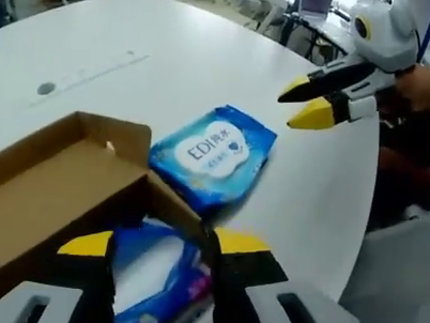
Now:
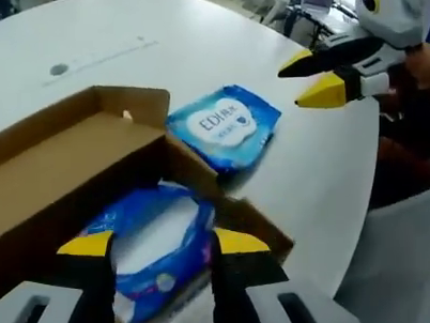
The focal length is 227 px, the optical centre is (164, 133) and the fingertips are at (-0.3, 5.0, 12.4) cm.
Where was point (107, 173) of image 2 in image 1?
[86, 216]
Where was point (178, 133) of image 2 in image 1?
[165, 163]
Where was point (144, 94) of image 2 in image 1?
[126, 127]
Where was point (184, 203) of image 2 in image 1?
[168, 242]
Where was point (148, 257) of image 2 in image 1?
[130, 299]
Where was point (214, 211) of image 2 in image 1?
[199, 251]
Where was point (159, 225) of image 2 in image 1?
[142, 264]
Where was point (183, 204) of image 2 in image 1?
[167, 243]
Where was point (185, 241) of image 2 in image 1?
[168, 284]
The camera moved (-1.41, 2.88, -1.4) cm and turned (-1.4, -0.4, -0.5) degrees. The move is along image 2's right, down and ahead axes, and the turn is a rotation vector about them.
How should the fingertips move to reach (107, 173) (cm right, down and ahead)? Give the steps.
Match in image 1: (86, 216)
Lens distortion: too large to triangulate
Estimated depth ≈ 18.0 cm
Right of the camera ≈ -4.7 cm
Down from the camera ≈ 3.3 cm
From the fingertips = (right, down, depth) - fingertips = (-4.7, 3.3, 18.0) - (-0.3, 5.0, 12.4) = (-4.4, -1.7, 5.6) cm
If I closed now, would that point be between the fingertips? no
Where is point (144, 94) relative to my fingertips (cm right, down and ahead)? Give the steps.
Match in image 1: (126, 127)
Lens distortion: small
Without the rotation = (126, 127) rotated by (1.4, 0.4, 0.5) degrees = (128, 121)
Disparity in y = 121 - 94 = 27 px
Pixels from centre = 121 - 133 = -12 px
Depth = (focal length · move down - pixels from centre · move ahead) / disparity = (227 · 2.88 - (-12) · (-1.4)) / 27 = (653.76 - 16.8) / 27 = 636.96 / 27 = 23.6 cm
Right of the camera = (x - centre x) · depth / focal length = (144 - 164) · 23.6 / 227 = -2.1 cm
Down from the camera = (y - centre y) · depth / focal length = (94 - 133) · 23.6 / 227 = -4.1 cm
From the fingertips = (right, down, depth) - fingertips = (-2.1, -4.1, 23.6) - (-0.3, 5.0, 12.4) = (-1.8, -9.1, 11.2) cm
If I closed now, would that point be between the fingertips? no
